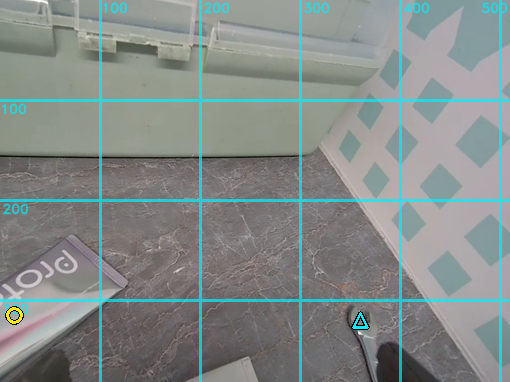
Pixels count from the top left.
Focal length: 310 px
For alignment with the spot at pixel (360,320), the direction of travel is right.
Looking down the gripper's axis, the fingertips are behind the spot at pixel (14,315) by 5.5 centimeters.
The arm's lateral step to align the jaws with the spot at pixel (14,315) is 10.7 centimeters left.
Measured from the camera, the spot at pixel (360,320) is 23.3 centimeters away.
